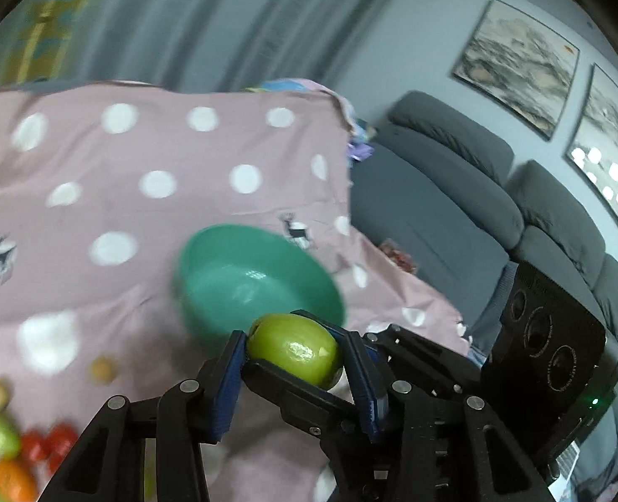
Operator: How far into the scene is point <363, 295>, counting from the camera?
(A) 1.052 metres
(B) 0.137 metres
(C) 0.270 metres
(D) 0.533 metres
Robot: (D) 0.533 metres
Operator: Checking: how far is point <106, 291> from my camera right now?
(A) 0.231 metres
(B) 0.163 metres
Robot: (A) 0.231 metres
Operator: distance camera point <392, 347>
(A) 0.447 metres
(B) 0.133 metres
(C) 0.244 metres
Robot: (B) 0.133 metres
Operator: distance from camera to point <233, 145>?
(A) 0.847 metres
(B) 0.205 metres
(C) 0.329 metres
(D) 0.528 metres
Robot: (D) 0.528 metres
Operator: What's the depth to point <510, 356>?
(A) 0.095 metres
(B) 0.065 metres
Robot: (A) 0.095 metres
